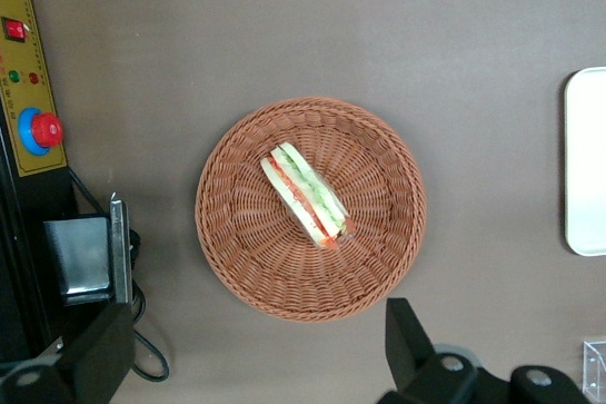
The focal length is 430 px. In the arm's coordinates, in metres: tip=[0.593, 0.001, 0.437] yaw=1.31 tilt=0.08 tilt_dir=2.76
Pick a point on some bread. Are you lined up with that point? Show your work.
Bread: at (307, 195)
Going straight down, the gripper lands at: (305, 179)
Offset right in the image ~ 0.002 m
Offset up in the image ~ -0.016 m
Image right, in the arm's axes = (cos(yaw), sin(yaw)) = (cos(1.31), sin(1.31)) = (0.258, 0.966)
Image up, in the arm's axes = (-sin(yaw), cos(yaw)) = (-0.966, 0.258)
Move = offset right * image right + offset up * image up = 0.002 * (0.258, 0.966) + (-0.016) * (-0.966, 0.258) = (0.016, -0.002) m
Target = tip + move = (0.593, 0.001) + (0.016, -0.002) = (0.609, -0.001) m
Length of the move = sqrt(0.016**2 + (-0.002)**2) = 0.016 m
Lined up (within 0.02 m)? 0.016 < 0.02, so yes
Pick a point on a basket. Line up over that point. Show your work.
Basket: at (239, 256)
Going straight down, the gripper lands at: (305, 179)
Offset right in the image ~ -0.092 m
Offset up in the image ~ -0.112 m
Image right, in the arm's axes = (cos(yaw), sin(yaw)) = (cos(1.31), sin(1.31)) = (0.258, 0.966)
Image up, in the arm's axes = (-sin(yaw), cos(yaw)) = (-0.966, 0.258)
Move = offset right * image right + offset up * image up = -0.092 * (0.258, 0.966) + (-0.112) * (-0.966, 0.258) = (0.084, -0.118) m
Target = tip + move = (0.593, 0.001) + (0.084, -0.118) = (0.677, -0.117) m
Length of the move = sqrt(0.084**2 + (-0.118)**2) = 0.145 m
Already lined up (within 0.02 m)? 0.145 >= 0.02, so no
